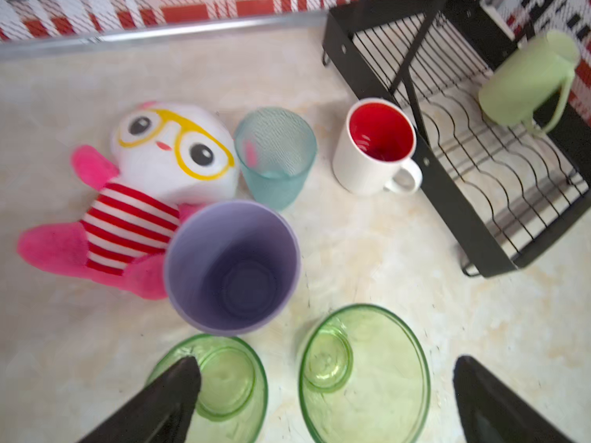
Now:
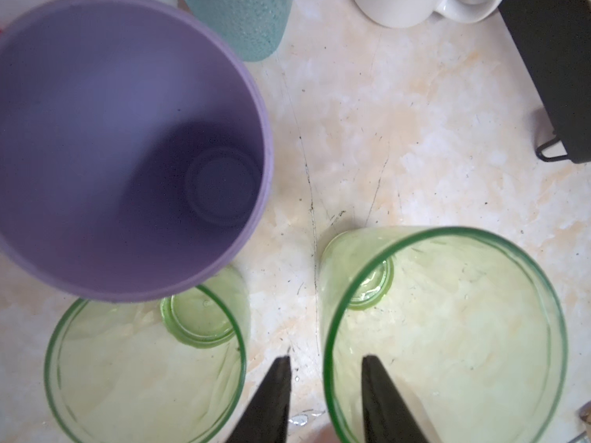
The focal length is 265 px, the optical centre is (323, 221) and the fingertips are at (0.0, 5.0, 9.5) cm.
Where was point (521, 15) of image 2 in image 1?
[431, 192]
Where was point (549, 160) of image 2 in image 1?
[472, 276]
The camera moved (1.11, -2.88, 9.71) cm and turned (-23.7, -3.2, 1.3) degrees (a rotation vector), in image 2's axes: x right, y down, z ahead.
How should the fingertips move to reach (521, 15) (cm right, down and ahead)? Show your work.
Match in image 1: (431, 192)
Lens distortion: small
Corrected for the turn = (431, 192) rotated by (23.7, 3.2, -1.3) degrees = (465, 62)
Shift in x = 465 - 521 = -56 px
Pixels from centre = 465 - 323 = 142 px
Depth = (focal length * move right - pixels from centre * move ahead) / shift = (265 * 1.11 - 142 * 9.71) / (-56) = (294.15 - 1378.82) / (-56) = -1084.67 / (-56) = 19.4 cm
Right of the camera: about 14.5 cm
Down from the camera: about -14.2 cm
Offset = (right, down, depth) - fingertips = (14.5, -14.2, 19.4) - (0.0, 5.0, 9.5) = (14.5, -19.2, 9.9) cm
Is that point where the fingertips would close? no
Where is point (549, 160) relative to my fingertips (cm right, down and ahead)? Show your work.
Match in image 1: (472, 276)
Lens distortion: small
Corrected for the turn = (472, 276) rotated by (23.7, 3.2, -1.3) degrees = (493, 161)
Shift in x = 493 - 549 = -56 px
Pixels from centre = 493 - 323 = 170 px
Depth = (focal length * move right - pixels from centre * move ahead) / shift = (265 * 1.11 - 170 * 9.71) / (-56) = (294.15 - 1650.7) / (-56) = -1356.55 / (-56) = 24.2 cm
Right of the camera: about 20.6 cm
Down from the camera: about -5.2 cm
Offset = (right, down, depth) - fingertips = (20.6, -5.2, 24.2) - (0.0, 5.0, 9.5) = (20.6, -10.2, 14.7) cm
Is that point where the fingertips would close? no
